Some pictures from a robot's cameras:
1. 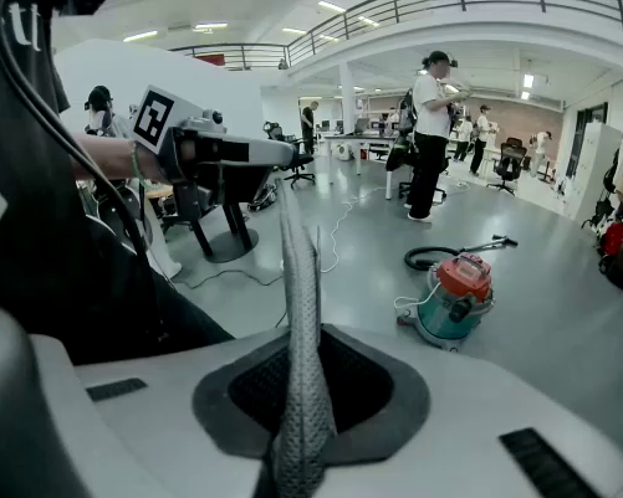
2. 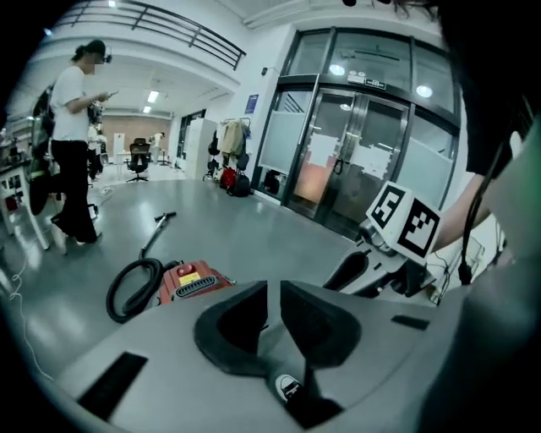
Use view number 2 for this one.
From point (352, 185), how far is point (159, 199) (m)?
About 3.06 m, straight-line.

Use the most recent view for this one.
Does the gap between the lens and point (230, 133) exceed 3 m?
no

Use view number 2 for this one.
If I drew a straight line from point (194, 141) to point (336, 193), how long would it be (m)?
Somewhere around 3.80 m.

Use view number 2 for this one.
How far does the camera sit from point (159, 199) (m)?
Around 1.52 m.

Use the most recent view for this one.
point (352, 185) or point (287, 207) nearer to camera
The closer one is point (352, 185).

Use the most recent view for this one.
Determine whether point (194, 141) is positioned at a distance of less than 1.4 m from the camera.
no

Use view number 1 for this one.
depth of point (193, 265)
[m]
Somewhere near 1.60 m.

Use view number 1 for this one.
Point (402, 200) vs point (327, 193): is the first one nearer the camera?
yes

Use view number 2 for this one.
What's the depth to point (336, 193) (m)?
That's 2.08 m.

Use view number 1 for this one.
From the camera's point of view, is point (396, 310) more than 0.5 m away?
yes

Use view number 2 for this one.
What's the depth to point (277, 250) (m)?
1.30 m.

